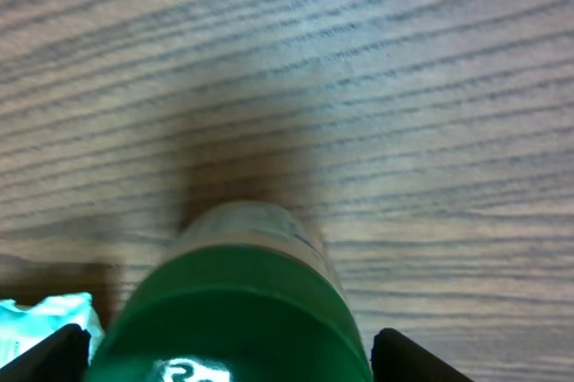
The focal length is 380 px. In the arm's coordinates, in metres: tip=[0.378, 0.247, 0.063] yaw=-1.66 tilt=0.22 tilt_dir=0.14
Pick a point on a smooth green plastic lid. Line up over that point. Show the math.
Smooth green plastic lid: at (235, 313)
Going straight down, the gripper lands at: (239, 346)
Gap right in the image ≈ 0.000 m
Gap up in the image ≈ 0.016 m
Image right, in the arm's axes = (cos(yaw), sin(yaw)) = (cos(-1.66), sin(-1.66)) = (-0.089, -0.996)
Image up, in the arm's axes = (-sin(yaw), cos(yaw)) = (0.996, -0.089)
Move = gap right * image right + gap up * image up = 0.000 * (-0.089, -0.996) + 0.016 * (0.996, -0.089) = (0.016, -0.001) m
Goal = tip + move = (0.378, 0.247) + (0.016, -0.001) = (0.394, 0.246) m
Length of the move = sqrt(0.016^2 + (-0.001)^2) = 0.016 m
Lined up to begin with (within 0.02 m)? 0.016 < 0.02, so yes
